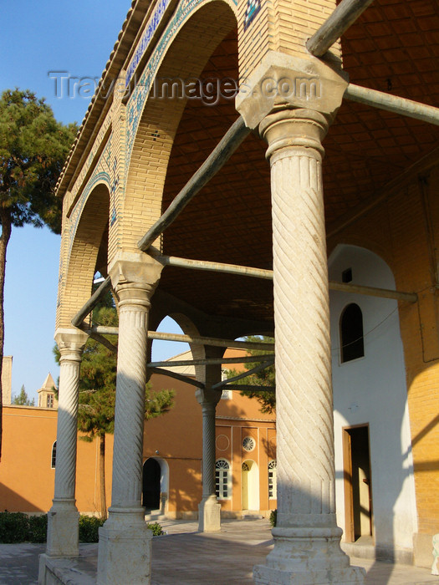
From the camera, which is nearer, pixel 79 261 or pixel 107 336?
pixel 79 261

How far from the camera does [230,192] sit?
33.6ft

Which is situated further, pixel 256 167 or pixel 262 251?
pixel 262 251

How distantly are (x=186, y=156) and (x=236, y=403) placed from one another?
18.9 metres

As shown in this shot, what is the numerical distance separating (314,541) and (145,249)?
484cm

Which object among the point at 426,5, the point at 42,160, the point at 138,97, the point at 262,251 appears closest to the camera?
the point at 426,5

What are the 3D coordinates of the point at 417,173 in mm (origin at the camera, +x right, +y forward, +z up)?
(2872, 8875, 1727)

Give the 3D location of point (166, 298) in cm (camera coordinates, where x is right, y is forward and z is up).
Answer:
(-131, 1523, -16)

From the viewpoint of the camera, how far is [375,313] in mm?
9562

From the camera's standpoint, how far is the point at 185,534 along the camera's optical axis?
13.6m

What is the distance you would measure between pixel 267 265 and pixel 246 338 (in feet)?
47.9

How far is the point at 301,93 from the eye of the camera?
14.0 feet

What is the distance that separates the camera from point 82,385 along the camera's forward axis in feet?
59.2

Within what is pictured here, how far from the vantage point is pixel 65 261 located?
11.4m

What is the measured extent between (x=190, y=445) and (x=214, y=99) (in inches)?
763

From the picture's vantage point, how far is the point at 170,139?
782cm

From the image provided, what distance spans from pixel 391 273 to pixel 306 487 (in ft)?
20.1

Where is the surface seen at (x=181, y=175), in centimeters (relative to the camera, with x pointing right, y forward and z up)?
(-63, 1002, 191)

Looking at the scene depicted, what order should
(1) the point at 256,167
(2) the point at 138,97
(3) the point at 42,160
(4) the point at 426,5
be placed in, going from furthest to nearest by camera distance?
(3) the point at 42,160, (1) the point at 256,167, (2) the point at 138,97, (4) the point at 426,5

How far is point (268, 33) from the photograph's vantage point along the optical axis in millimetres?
4367

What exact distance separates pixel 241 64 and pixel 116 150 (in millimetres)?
4053

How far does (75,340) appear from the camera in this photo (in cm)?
1073
